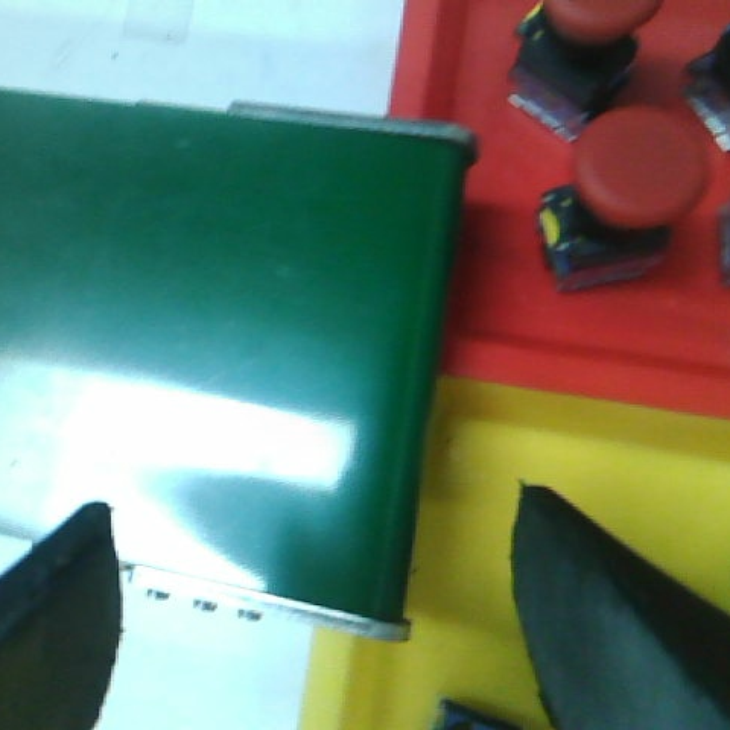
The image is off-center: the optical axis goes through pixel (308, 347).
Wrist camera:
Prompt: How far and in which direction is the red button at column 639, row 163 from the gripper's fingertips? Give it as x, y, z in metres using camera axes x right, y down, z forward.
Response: 0.092, -0.085, 0.100

